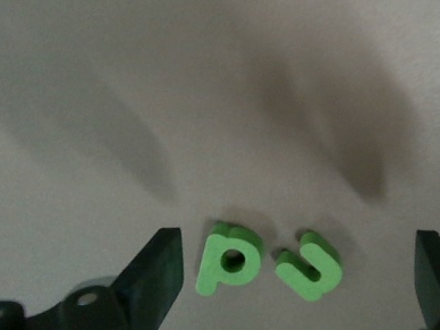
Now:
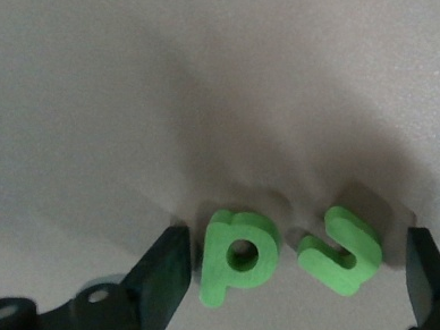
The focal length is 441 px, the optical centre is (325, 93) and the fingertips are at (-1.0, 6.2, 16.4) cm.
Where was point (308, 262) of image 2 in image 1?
[283, 272]
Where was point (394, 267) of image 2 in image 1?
[351, 283]
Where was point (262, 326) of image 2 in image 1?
[242, 313]
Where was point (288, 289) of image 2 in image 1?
[265, 290]
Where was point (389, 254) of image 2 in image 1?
[348, 273]
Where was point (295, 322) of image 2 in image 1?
[268, 314]
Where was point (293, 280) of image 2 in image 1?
[270, 284]
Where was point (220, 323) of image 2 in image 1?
[210, 306]
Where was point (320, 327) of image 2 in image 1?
[287, 320]
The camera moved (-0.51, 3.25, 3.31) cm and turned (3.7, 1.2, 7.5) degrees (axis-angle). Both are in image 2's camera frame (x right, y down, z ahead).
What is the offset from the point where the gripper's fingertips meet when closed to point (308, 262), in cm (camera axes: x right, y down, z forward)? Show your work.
Match in image 1: (283, 272)
Lens distortion: small
With the camera's turn undone = (283, 272) rotated by (-3.7, -1.2, -7.5) degrees = (299, 311)
Disparity in y = 311 − 262 = 49 px
Pixels from centre = 311 − 93 = 218 px
Depth = (focal length × move down − pixels from centre × move ahead) / disparity = (441 × 3.25 − 218 × 3.31) / 49 = (1433.25 − 721.58) / 49 = 711.67 / 49 = 14.5 cm
Right of the camera = (x − centre x) × depth / focal length = (308 − 325) × 14.5 / 441 = -0.6 cm
Down from the camera = (y − centre y) × depth / focal length = (262 − 93) × 14.5 / 441 = 5.6 cm
From the fingertips = (right, down, depth) − fingertips = (-0.6, 5.6, 14.5) − (-1.0, 6.2, 16.4) = (0.4, -0.6, -1.9) cm
If I closed now, would that point be between the fingertips? yes
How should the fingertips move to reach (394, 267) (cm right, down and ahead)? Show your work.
Match in image 1: (351, 283)
Lens distortion: small
With the camera's turn undone = (351, 283) rotated by (-3.7, -1.2, -7.5) degrees = (370, 313)
Disparity in y = 313 − 267 = 46 px
Pixels from centre = 313 − 93 = 220 px
Depth = (focal length × move down − pixels from centre × move ahead) / disparity = (441 × 3.25 − 220 × 3.31) / 46 = (1433.25 − 728.2) / 46 = 705.05 / 46 = 15.3 cm
Right of the camera = (x − centre x) × depth / focal length = (394 − 325) × 15.3 / 441 = 2.4 cm
Down from the camera = (y − centre y) × depth / focal length = (267 − 93) × 15.3 / 441 = 6.0 cm
From the fingertips = (right, down, depth) − fingertips = (2.4, 6.0, 15.3) − (-1.0, 6.2, 16.4) = (3.4, -0.2, -1.1) cm
If I closed now, would that point be between the fingertips? maybe
